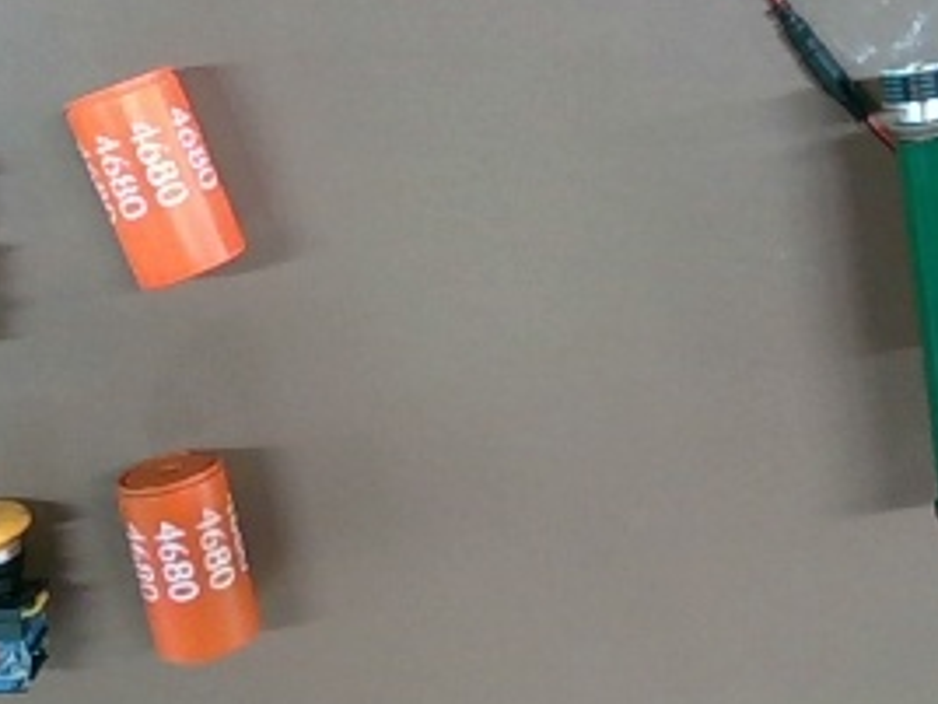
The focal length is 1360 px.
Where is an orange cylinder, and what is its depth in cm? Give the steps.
Pixel: (145, 148)
Edge pixels: (119, 86), (194, 274)
Apparent span = √((194 - 119)² + (274 - 86)²) = 202 px
True span ≈ 7.9 cm
Depth = focal length · true span / apparent span = 1360 · 7.9 / 202 = 53.2 cm
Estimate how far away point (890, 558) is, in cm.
60.2
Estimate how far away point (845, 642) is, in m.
0.610
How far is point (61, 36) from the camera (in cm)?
56.1
